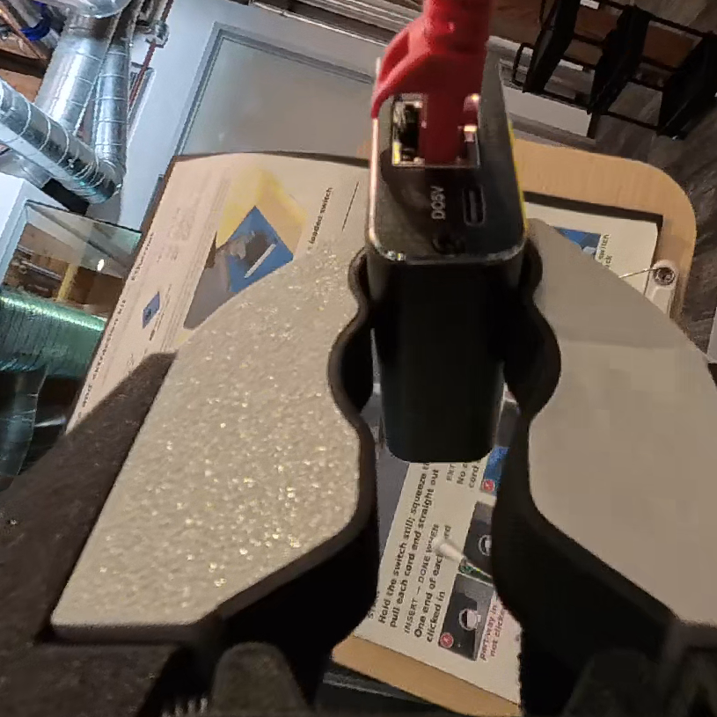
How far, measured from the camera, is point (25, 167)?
3402mm

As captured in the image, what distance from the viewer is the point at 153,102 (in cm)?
414.3

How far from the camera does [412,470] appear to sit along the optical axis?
44.2 cm

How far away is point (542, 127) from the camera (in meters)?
4.181

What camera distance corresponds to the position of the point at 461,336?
0.340ft

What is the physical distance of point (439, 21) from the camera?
0.086 meters

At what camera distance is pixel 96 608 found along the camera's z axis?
7.0cm

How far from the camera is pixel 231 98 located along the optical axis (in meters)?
4.226

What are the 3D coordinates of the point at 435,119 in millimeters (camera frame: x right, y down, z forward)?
(11, -34, 95)

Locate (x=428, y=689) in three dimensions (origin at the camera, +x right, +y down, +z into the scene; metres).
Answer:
(0.043, 0.183, 0.421)

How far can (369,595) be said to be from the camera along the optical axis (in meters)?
0.081

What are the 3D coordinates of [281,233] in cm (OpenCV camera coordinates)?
(-5.0, -9.0, 50.1)
